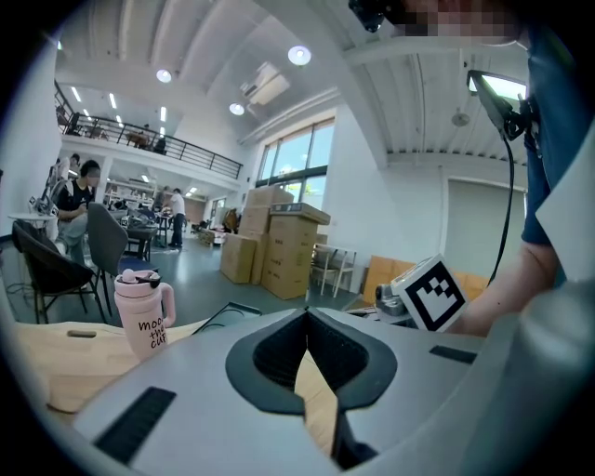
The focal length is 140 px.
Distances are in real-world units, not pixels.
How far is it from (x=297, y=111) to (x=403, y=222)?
439.0cm

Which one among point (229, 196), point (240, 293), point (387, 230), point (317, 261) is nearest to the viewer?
point (240, 293)

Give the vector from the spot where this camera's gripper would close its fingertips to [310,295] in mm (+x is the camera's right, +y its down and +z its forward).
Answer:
(132, 795, 1841)

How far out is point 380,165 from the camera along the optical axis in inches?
88.27

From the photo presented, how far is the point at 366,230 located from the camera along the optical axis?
2399mm

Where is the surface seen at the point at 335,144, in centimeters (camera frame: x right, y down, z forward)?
(80.1, -220.0, 292.9)

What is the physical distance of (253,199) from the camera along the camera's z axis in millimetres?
2277

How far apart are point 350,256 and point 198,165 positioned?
19.345ft

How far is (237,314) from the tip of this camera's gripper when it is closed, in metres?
0.459

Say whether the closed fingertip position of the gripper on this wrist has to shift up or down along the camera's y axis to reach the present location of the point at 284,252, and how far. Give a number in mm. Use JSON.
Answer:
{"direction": "down", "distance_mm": 140}

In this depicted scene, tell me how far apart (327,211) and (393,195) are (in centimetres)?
130.7

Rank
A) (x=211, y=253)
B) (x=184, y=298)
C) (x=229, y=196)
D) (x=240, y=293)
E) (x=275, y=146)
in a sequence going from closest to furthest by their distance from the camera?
(x=184, y=298)
(x=240, y=293)
(x=211, y=253)
(x=275, y=146)
(x=229, y=196)

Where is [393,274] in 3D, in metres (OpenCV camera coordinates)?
(1.508, 0.617, 2.013)

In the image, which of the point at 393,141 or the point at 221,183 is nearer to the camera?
the point at 393,141

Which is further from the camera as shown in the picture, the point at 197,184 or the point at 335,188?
the point at 197,184

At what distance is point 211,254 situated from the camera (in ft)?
9.993

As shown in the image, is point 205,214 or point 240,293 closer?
point 240,293

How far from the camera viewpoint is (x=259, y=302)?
1.501 m

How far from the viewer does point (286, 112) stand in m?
3.632

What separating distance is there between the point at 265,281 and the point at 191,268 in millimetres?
1295

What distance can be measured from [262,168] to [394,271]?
539.7cm

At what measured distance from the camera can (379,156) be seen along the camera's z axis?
198.8 cm

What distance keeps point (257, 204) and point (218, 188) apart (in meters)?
4.510

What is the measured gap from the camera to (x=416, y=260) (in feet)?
6.135

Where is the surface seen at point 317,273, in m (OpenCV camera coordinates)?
(0.309, 0.705, 2.623)

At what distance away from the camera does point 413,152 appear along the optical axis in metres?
1.868

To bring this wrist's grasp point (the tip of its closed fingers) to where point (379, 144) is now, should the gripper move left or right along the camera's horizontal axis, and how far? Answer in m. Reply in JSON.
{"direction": "right", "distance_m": 1.152}
